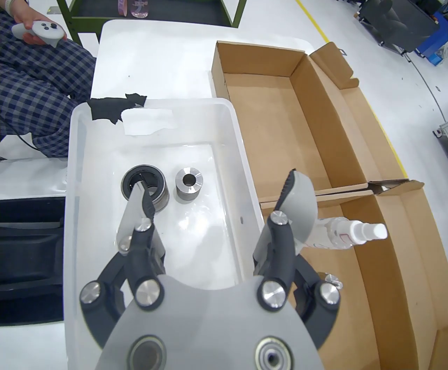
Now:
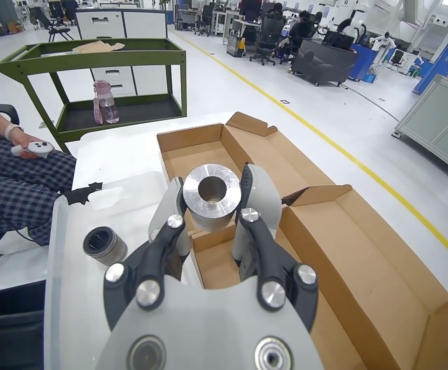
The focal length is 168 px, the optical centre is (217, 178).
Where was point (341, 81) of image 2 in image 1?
[407, 50]
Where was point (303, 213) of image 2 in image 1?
[383, 205]
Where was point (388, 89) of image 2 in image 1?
[447, 80]
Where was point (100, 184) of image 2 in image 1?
[144, 98]
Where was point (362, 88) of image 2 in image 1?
[424, 67]
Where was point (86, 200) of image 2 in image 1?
[119, 118]
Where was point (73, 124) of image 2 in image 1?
[90, 10]
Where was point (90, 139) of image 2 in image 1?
[117, 30]
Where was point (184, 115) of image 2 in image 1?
[234, 29]
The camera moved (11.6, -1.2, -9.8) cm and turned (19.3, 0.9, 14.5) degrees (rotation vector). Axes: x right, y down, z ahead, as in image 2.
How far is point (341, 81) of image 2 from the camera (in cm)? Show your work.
Same point in image 1: (407, 50)
Lens distortion: too large to triangulate
Estimated depth ≈ 328.9 cm
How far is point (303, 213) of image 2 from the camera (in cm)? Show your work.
Same point in image 1: (383, 205)
Lens distortion: too large to triangulate
Estimated depth ≈ 35.2 cm
